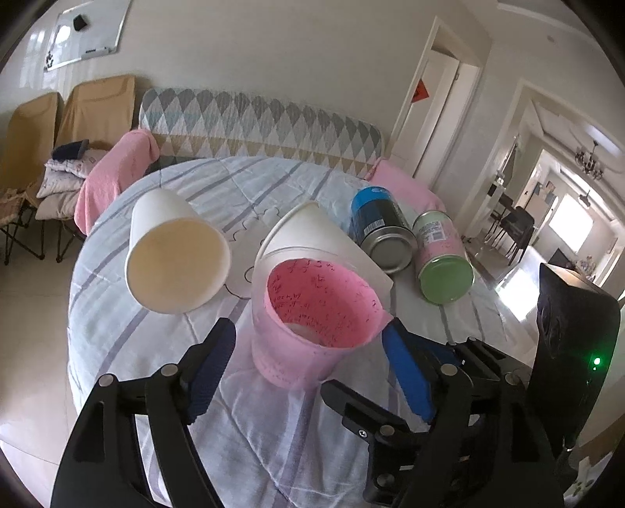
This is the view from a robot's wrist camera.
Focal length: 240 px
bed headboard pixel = (258, 117)
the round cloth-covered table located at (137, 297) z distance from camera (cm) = 12
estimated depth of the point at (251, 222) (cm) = 26
